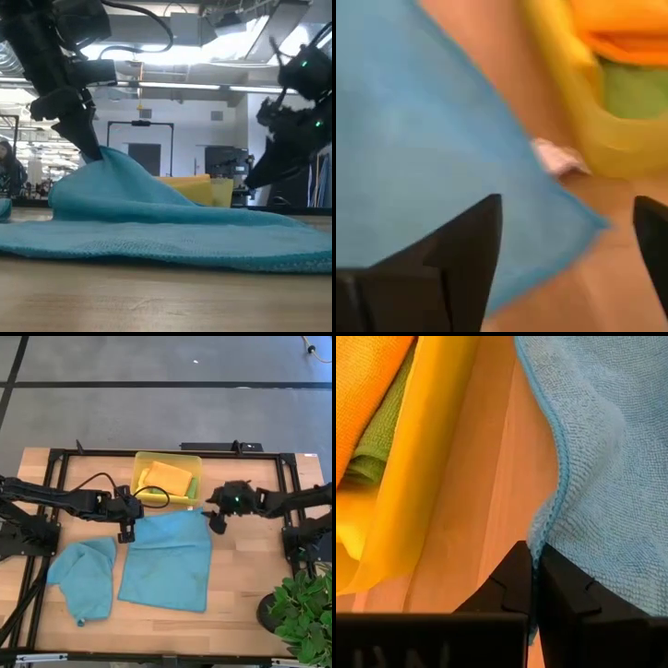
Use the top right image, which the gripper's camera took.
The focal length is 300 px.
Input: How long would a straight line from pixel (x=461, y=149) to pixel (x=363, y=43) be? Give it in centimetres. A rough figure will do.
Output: Approximately 15 cm.
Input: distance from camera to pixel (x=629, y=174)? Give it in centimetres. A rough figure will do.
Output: Around 16 cm.
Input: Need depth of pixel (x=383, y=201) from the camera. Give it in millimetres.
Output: Around 194 mm.
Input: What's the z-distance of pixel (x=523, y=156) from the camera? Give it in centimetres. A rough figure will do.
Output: Somewhere near 19 cm.
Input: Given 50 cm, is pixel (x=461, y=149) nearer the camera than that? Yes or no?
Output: Yes.
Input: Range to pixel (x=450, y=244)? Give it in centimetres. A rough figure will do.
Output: About 7 cm.
